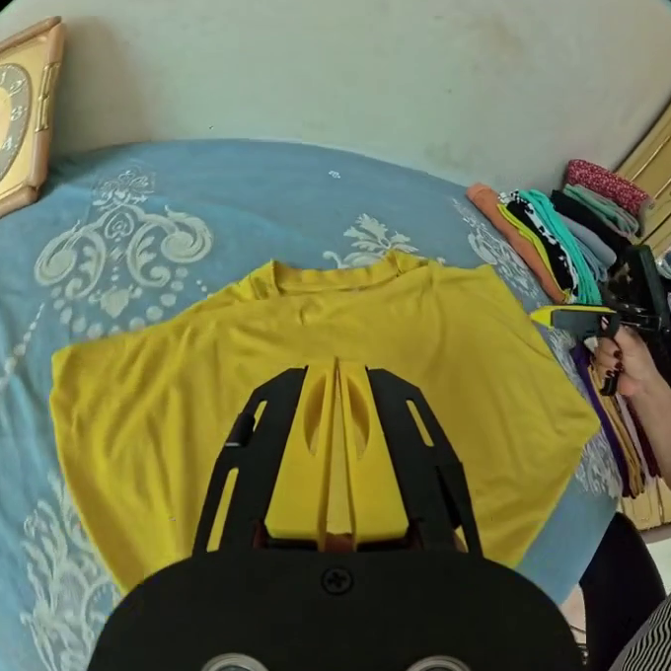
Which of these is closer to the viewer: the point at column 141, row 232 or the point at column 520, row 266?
It's the point at column 141, row 232.
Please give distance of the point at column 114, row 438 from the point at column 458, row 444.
Close to 343 millimeters.
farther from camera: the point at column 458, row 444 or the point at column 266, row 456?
That's the point at column 458, row 444.
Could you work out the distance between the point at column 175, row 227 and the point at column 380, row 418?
Around 379 millimeters, point to point.
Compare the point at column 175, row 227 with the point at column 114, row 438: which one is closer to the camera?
the point at column 114, row 438
